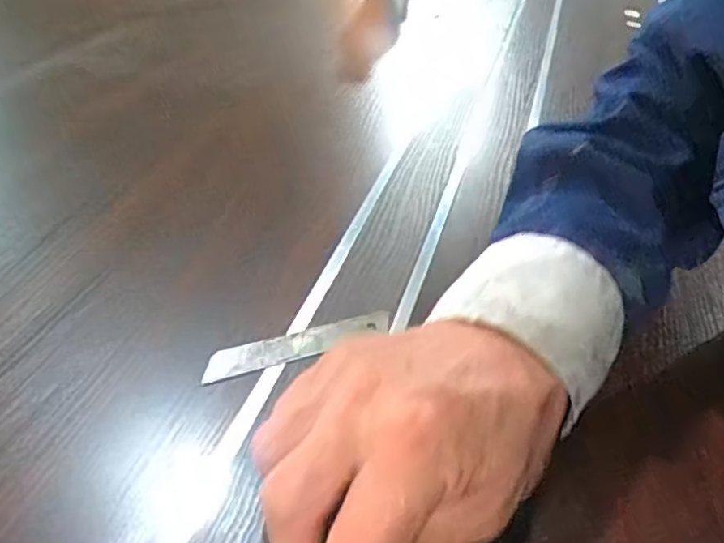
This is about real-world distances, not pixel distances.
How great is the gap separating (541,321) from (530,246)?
44 millimetres

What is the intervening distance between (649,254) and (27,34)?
952 millimetres

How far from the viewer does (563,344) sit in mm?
242

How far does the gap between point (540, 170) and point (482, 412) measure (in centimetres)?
14.4

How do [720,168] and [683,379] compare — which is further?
[683,379]

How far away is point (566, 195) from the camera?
0.950ft

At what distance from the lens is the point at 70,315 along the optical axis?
3.759ft

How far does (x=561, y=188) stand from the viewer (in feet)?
0.96

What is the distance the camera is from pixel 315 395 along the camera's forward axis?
0.770 feet

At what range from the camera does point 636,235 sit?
27.5 centimetres

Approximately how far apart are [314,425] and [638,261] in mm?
160

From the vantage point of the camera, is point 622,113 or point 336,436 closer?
point 336,436

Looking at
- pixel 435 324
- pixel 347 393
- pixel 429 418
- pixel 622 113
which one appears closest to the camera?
pixel 429 418

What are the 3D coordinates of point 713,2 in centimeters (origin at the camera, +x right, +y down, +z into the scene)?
(16.5, -12.6, 28.9)

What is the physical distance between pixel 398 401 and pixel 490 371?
0.126ft

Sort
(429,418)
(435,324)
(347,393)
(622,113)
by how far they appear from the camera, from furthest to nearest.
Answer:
(622,113) > (435,324) > (347,393) > (429,418)

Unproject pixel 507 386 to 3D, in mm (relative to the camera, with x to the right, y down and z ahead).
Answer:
(51, 40, 216)

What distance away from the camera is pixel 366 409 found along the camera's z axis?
209 mm

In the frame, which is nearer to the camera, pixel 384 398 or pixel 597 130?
pixel 384 398

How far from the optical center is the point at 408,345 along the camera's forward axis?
0.24 metres

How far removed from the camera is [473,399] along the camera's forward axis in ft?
0.68

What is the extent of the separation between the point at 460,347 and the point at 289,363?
111 mm

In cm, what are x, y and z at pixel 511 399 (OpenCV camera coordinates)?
(5.2, 4.4, 21.4)
